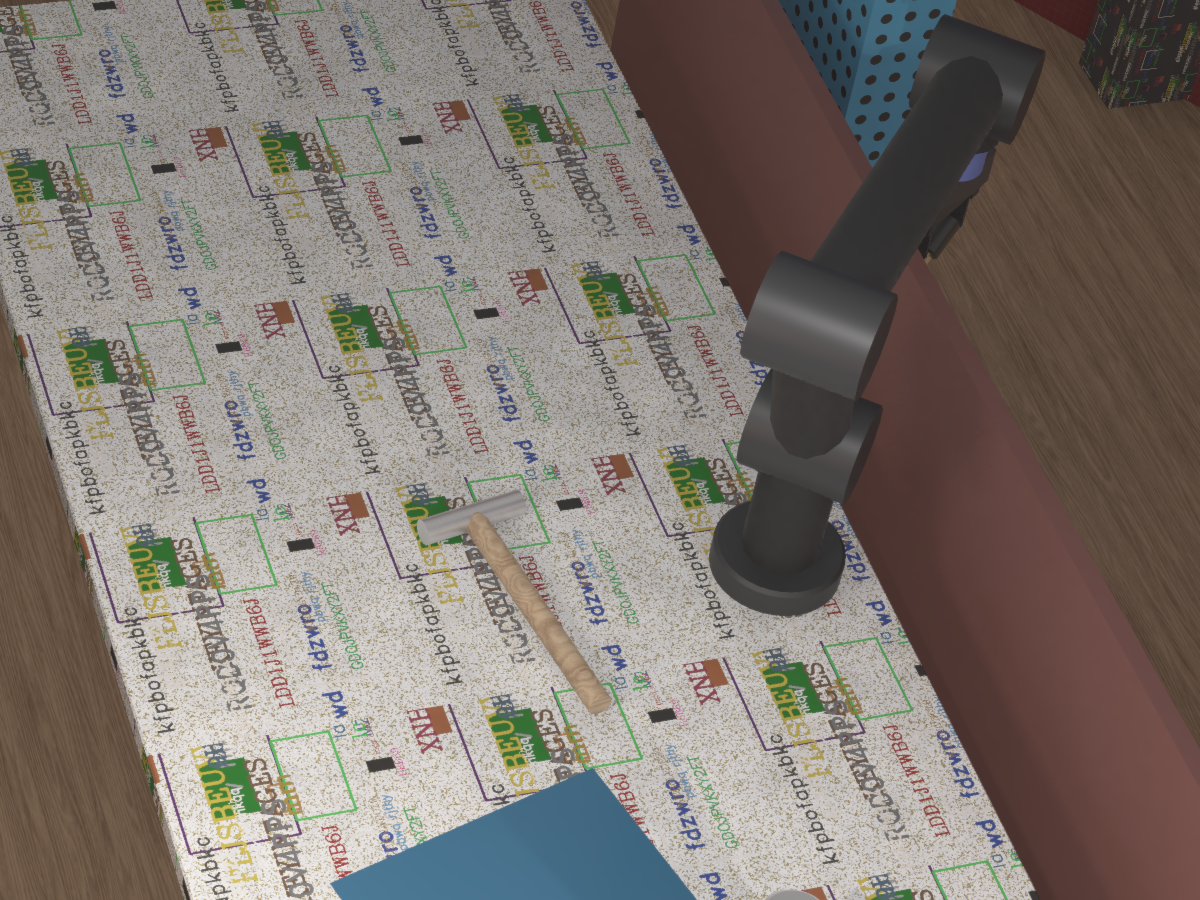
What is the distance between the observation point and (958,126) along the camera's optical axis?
3.366 meters

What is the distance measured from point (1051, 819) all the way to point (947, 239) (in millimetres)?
684

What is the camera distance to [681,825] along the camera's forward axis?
10.484 feet

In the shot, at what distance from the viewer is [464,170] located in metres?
3.796

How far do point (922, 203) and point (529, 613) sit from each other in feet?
1.804

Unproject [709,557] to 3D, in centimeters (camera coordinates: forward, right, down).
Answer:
(342.9, 11.0, 10.8)

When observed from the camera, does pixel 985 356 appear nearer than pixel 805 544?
No

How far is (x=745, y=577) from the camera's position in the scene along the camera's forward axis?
11.086ft

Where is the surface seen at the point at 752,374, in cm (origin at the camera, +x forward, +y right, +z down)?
(363.4, 16.2, -8.0)

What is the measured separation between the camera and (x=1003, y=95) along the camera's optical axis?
3480 millimetres

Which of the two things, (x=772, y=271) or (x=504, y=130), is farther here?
(x=504, y=130)

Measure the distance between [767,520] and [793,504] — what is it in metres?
0.041

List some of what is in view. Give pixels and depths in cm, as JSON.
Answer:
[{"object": "hammer", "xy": [517, 584], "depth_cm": 334.5}]

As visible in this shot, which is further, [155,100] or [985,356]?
[985,356]

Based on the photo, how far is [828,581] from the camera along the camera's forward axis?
3.392 metres

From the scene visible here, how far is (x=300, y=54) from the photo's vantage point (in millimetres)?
3895

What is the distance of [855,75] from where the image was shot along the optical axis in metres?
3.803

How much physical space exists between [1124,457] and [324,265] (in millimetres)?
1528
